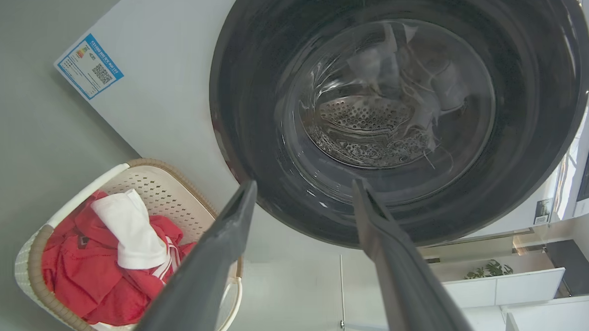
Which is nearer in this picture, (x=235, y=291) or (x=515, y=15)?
(x=515, y=15)

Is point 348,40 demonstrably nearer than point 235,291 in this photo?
Yes

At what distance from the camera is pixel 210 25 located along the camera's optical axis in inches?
12.22

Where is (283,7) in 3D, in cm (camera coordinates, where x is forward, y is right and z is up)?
(26.6, -1.1, 16.9)

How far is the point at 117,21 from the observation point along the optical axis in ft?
1.09

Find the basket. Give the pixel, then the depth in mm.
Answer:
(152, 183), 423 mm

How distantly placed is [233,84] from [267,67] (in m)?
0.05

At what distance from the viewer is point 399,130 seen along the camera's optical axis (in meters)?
0.38

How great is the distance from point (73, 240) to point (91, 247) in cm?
2.5

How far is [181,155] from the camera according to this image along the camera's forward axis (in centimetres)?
43.9

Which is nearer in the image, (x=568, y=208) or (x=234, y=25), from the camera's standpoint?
(x=234, y=25)

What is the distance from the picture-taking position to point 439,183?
387mm

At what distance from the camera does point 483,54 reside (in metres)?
0.26

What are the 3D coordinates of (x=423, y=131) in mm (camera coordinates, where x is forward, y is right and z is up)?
(362, 195, 52)

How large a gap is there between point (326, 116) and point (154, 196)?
1.108 feet

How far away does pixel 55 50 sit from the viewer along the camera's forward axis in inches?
17.42

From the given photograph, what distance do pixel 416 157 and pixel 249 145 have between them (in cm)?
26.7

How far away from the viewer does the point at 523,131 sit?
0.28m
